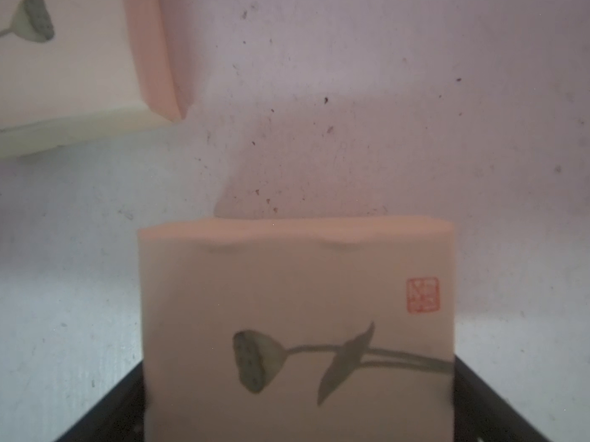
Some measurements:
Q1. What's the distance from the claw tips to the lotus-print lift-off lid box at <39, 67>? No need to be exact. Write numbers in words.
A1. Thirteen centimetres.

